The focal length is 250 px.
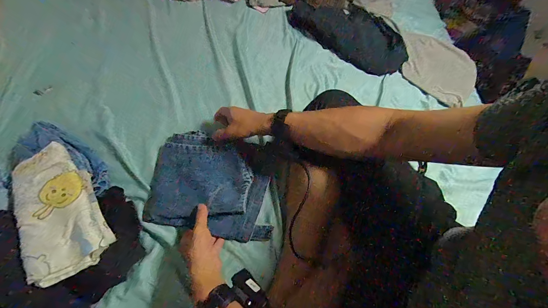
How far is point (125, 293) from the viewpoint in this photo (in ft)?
1.563

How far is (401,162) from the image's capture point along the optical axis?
0.382 m

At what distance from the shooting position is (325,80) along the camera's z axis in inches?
27.85

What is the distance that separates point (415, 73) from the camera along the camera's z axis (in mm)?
717

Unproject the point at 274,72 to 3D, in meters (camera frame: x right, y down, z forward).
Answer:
(0.001, -0.229, 0.698)

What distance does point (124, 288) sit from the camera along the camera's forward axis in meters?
0.480

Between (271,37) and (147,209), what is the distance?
56.8 cm

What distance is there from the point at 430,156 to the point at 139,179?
558mm

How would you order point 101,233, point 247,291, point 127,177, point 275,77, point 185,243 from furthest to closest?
point 275,77
point 127,177
point 185,243
point 101,233
point 247,291

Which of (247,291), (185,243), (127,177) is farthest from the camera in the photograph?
(127,177)

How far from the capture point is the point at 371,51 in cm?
73.5

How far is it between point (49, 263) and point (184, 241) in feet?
0.667

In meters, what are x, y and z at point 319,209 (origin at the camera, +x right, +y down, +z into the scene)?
(0.087, 0.105, 0.475)

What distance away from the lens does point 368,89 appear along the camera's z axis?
0.697 metres

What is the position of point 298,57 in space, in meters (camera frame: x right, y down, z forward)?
(0.071, -0.277, 0.715)

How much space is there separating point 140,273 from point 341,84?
664 millimetres

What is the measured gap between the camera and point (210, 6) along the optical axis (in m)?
0.768

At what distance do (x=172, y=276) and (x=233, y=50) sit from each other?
1.892ft

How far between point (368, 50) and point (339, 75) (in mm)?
124

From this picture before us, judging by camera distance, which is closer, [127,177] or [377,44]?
[127,177]

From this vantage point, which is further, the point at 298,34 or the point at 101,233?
the point at 298,34

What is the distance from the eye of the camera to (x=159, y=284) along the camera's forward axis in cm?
48.5

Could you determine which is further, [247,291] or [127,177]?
[127,177]
